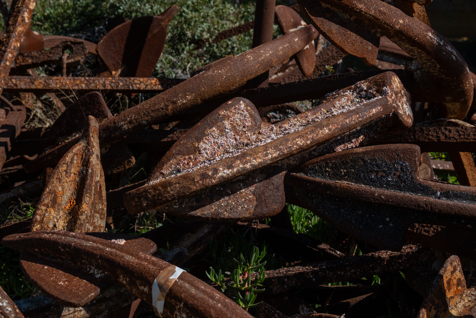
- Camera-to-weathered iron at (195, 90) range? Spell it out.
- One hundred nine centimetres.
